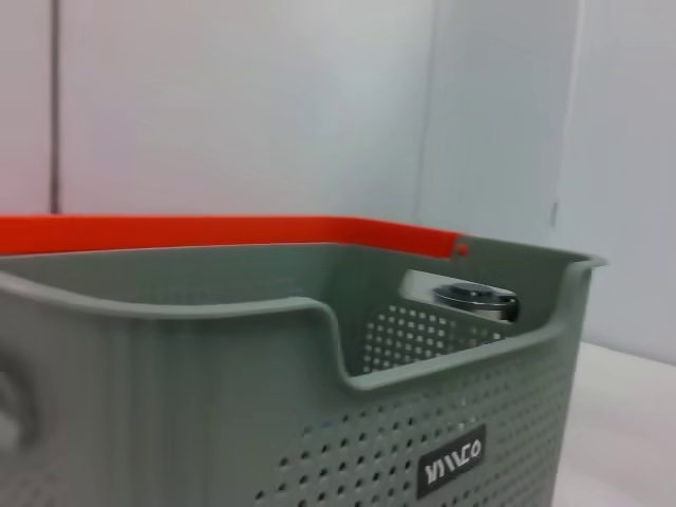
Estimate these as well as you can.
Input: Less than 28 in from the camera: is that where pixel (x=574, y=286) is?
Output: Yep
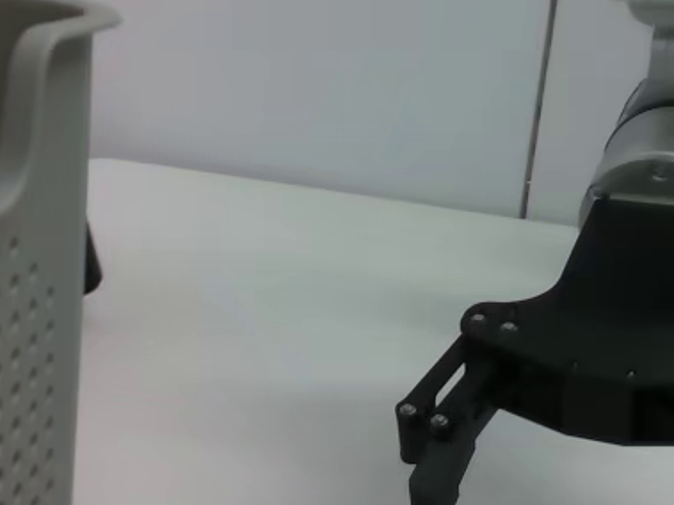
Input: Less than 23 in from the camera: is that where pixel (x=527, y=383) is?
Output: Yep
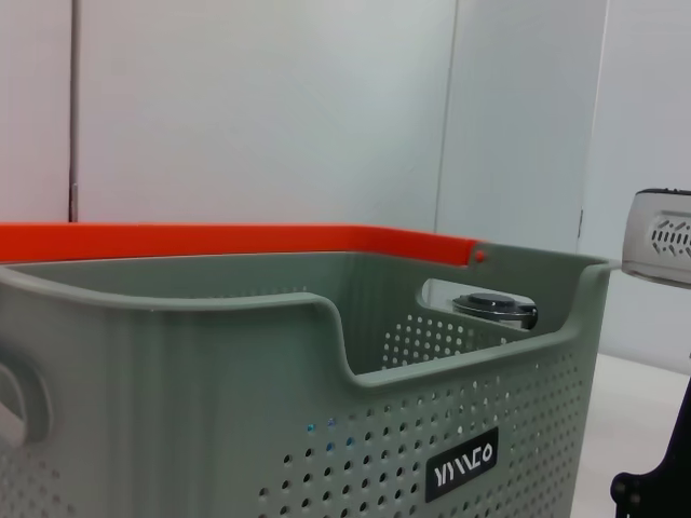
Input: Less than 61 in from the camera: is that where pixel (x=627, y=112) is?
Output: Yep
